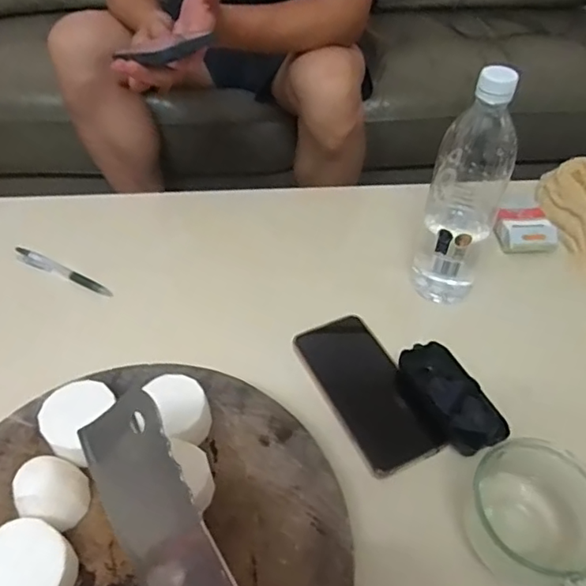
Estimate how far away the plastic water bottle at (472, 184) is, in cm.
53.7
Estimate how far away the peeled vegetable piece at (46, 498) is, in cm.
38.9
